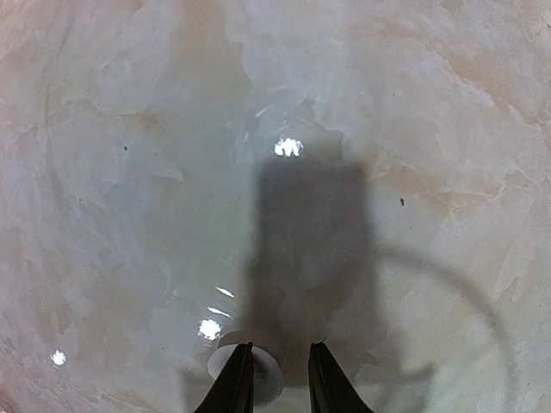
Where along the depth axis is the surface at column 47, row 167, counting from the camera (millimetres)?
102 millimetres

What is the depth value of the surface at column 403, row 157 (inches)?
3.6 inches

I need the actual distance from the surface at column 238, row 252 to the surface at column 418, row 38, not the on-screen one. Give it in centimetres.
10.1 centimetres

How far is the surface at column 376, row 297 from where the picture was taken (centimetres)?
9.6 centimetres

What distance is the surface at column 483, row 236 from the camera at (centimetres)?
9.1 centimetres

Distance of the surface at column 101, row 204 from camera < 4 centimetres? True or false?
False

